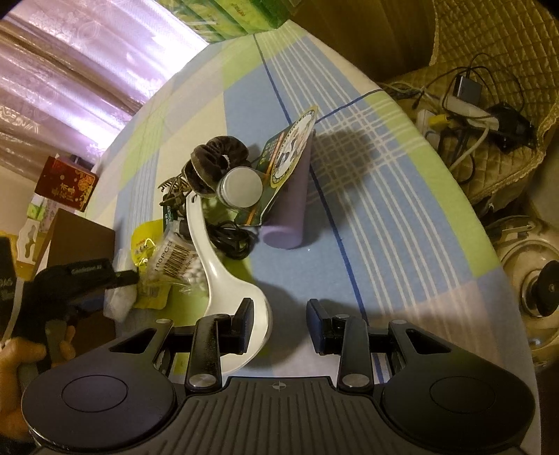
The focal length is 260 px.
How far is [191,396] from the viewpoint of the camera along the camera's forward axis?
2.02 inches

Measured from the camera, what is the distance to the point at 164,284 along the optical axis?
0.262 metres

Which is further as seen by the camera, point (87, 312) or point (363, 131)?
point (87, 312)

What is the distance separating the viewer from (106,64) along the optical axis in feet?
3.090

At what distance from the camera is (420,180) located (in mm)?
163

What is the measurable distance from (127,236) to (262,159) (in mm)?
270

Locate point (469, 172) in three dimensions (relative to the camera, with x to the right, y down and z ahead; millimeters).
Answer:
(388, -141, 414)

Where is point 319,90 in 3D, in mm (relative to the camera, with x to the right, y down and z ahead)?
(43, -160, 240)

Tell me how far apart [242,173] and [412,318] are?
162mm

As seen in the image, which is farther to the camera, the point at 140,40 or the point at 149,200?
the point at 140,40

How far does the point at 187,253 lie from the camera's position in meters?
0.228

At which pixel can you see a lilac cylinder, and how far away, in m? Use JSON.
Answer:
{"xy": [290, 207], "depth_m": 0.183}

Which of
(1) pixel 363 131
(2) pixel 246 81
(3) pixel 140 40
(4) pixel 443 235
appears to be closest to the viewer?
(4) pixel 443 235

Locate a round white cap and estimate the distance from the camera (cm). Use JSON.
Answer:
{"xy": [241, 186], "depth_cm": 20.3}

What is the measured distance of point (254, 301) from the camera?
183 millimetres

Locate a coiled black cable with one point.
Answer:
[232,242]

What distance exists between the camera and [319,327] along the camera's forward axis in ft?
0.334

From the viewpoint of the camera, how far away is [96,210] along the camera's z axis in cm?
51.6

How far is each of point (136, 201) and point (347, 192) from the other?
0.352m

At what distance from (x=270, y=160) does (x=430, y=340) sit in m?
0.189
